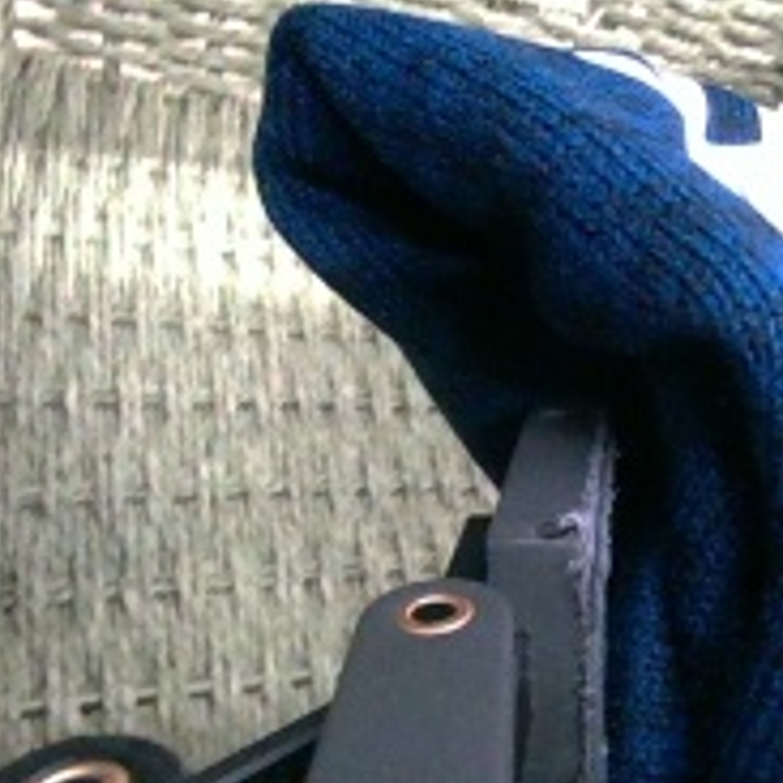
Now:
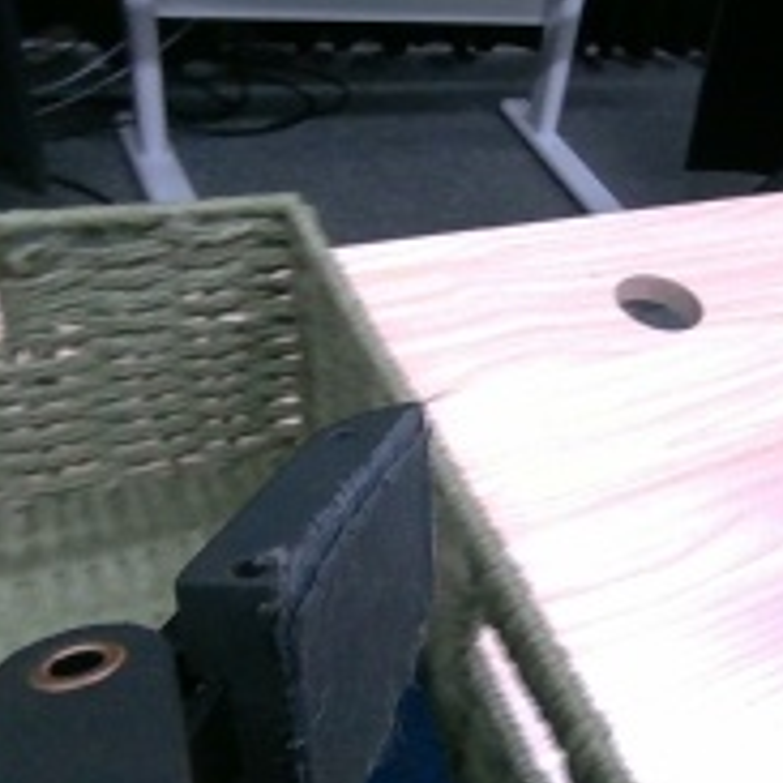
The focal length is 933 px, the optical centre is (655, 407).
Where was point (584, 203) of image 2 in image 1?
hidden
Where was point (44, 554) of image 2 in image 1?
hidden
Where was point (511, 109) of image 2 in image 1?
out of view
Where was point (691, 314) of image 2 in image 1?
out of view
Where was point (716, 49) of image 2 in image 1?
out of view
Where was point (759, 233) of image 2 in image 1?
out of view
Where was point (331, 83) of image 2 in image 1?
out of view
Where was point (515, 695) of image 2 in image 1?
out of view
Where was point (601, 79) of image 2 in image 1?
out of view
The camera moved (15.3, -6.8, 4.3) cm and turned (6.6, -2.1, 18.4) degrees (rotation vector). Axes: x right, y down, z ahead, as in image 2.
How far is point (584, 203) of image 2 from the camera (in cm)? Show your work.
Match in image 1: hidden, so can't triangulate
Estimated depth ≈ 188.6 cm
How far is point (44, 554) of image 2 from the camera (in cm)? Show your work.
Match in image 1: hidden, so can't triangulate
Estimated depth ≈ 31.0 cm
